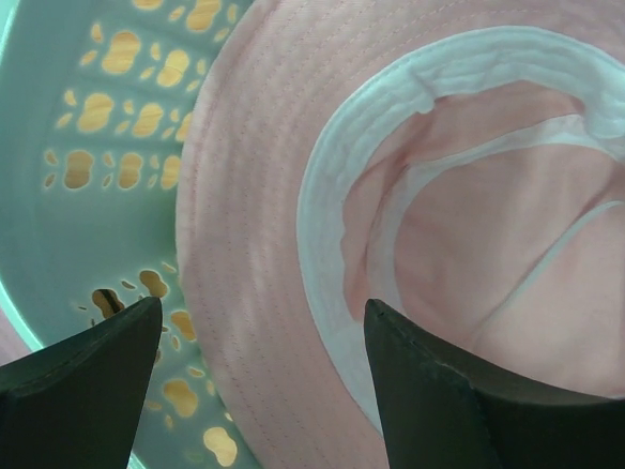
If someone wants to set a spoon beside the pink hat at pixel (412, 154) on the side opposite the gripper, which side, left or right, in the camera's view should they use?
right
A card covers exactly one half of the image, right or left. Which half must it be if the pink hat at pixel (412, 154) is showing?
left
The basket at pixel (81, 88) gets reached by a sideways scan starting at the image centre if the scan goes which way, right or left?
left
